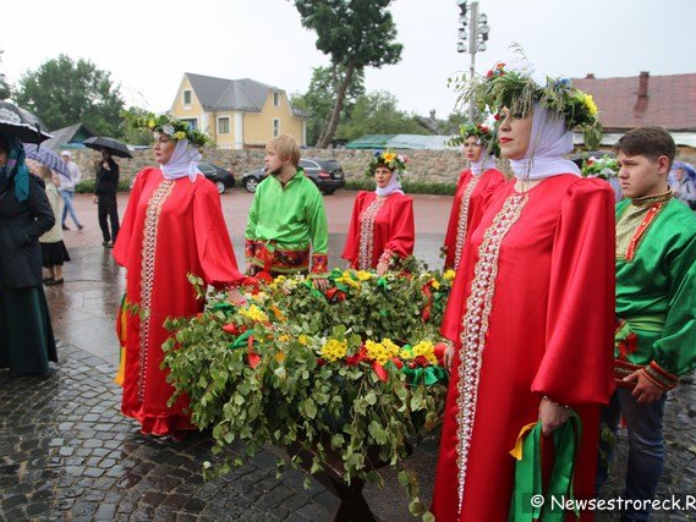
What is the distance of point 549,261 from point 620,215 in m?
1.23

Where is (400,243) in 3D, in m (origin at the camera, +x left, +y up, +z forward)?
(-0.47, 0.15, 4.84)

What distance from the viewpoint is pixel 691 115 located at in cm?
2664

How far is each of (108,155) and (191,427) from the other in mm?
8881

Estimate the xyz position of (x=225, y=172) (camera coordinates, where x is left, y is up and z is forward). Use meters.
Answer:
(6.11, 4.39, 27.00)

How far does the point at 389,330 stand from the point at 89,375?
2.97 m

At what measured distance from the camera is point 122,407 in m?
3.94

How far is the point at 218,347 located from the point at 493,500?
1.37m

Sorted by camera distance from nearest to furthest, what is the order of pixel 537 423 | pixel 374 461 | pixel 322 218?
pixel 537 423 < pixel 374 461 < pixel 322 218

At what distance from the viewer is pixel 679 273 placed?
8.41 ft

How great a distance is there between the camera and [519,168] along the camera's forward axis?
7.46ft

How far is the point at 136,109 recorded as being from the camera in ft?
12.6

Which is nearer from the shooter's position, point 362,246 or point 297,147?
point 297,147

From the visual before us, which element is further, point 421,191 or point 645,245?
point 421,191

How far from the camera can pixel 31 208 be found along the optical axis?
4732mm

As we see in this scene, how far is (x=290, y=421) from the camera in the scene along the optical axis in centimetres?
235

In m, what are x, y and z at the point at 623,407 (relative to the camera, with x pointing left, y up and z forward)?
(-1.42, -0.76, 2.85)

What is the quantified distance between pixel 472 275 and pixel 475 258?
75mm

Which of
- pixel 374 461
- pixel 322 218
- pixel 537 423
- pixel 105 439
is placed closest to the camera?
pixel 537 423

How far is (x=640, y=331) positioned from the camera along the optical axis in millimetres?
2681

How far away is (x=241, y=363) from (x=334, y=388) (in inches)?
17.3

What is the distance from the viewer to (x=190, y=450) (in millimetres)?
3675

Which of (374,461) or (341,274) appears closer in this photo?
(374,461)
